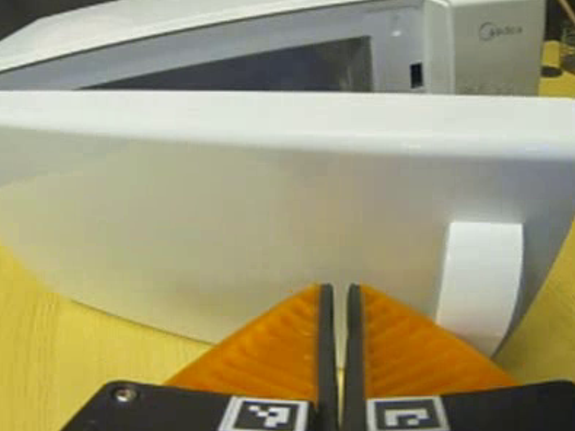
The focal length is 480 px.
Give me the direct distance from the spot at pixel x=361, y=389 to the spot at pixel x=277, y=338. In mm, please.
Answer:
roughly 35 mm
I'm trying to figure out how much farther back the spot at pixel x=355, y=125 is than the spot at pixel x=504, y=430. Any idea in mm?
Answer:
It's 52 mm deeper.
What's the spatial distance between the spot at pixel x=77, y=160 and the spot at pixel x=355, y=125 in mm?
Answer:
Roughly 107 mm in a straight line.
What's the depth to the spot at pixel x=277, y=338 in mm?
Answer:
Somewhere near 122 mm.
